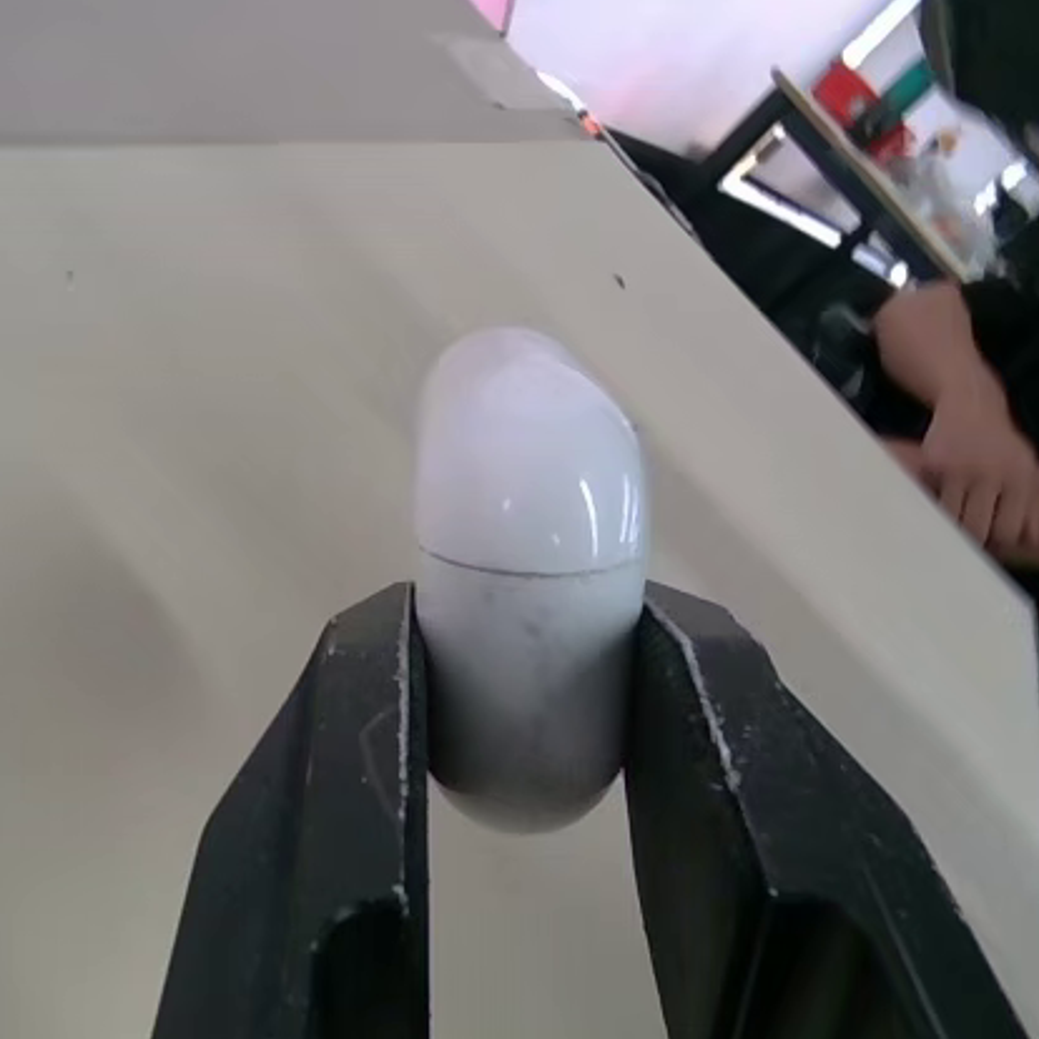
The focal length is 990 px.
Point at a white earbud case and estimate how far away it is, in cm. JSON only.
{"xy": [525, 578], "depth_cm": 7.8}
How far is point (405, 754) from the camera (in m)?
0.068
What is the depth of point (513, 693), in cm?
8.0
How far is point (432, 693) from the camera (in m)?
0.084
